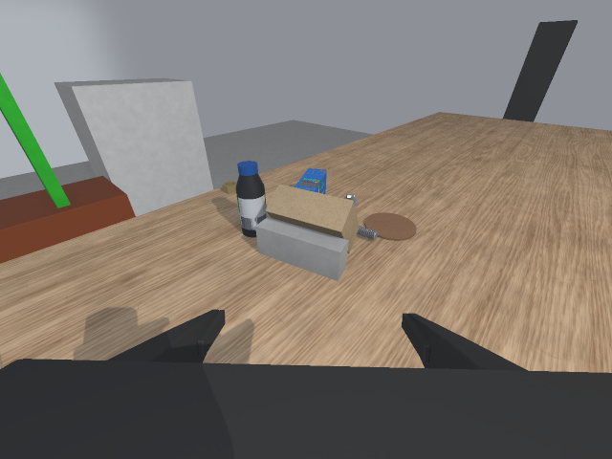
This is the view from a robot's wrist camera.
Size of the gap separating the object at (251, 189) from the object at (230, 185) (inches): 5.8
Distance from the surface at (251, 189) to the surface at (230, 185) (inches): 8.1
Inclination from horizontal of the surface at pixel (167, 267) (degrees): 0
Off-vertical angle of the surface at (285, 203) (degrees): 55
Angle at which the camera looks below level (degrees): 33
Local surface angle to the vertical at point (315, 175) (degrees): 90
